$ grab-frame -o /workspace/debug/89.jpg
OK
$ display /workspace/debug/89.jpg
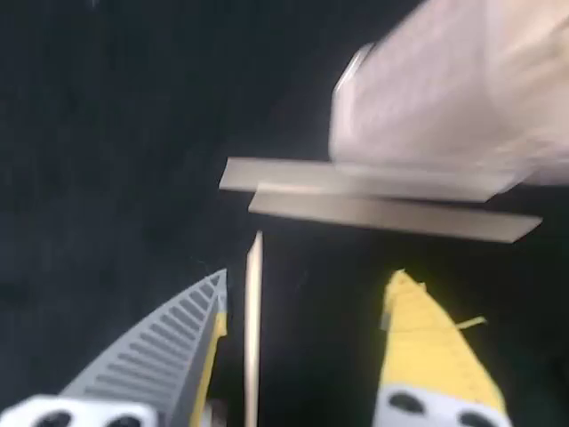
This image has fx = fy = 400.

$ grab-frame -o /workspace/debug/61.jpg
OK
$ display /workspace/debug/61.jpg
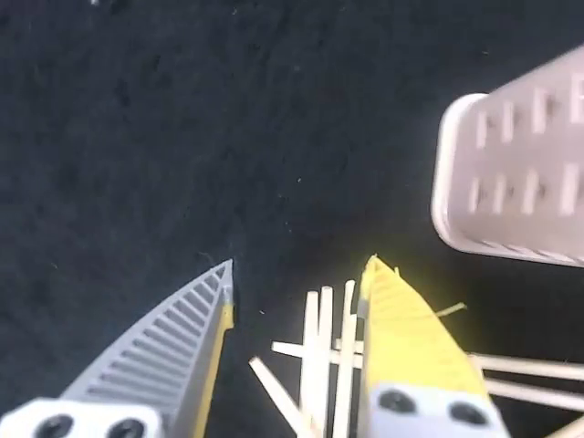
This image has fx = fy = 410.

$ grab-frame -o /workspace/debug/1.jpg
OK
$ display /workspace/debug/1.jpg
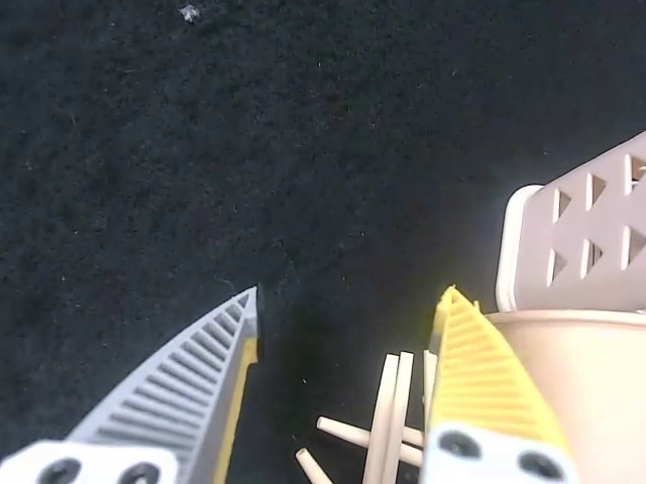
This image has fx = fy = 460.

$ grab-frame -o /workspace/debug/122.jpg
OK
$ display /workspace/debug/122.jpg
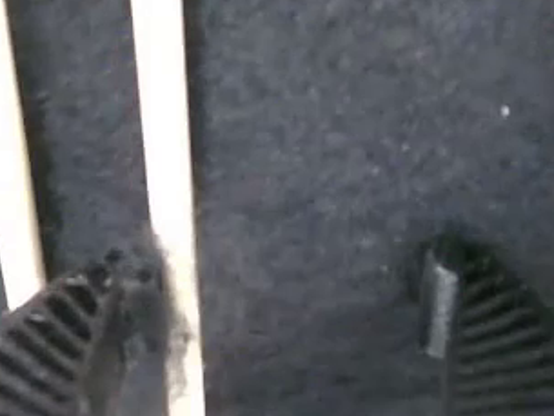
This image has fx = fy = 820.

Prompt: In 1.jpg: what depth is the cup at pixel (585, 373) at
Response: 12.2 cm.

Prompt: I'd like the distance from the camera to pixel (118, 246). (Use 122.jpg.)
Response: 12.0 cm.

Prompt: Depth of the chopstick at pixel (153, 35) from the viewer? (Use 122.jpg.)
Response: 10.2 cm.

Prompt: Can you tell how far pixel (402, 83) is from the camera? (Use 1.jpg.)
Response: 21.0 cm.

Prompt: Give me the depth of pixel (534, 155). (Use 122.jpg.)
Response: 11.2 cm.

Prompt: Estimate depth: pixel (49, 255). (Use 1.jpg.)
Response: 15.5 cm.

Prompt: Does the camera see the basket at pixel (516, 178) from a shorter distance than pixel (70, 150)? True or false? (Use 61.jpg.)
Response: True.

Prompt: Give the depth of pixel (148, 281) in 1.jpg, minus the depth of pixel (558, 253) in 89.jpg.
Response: -11.0 cm.

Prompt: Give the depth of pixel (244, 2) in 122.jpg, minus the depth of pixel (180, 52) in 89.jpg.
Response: -13.2 cm.

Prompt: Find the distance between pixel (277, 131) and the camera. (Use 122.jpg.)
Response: 10.9 cm.

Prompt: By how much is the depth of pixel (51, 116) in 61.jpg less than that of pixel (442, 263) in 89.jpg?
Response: 9.4 cm.

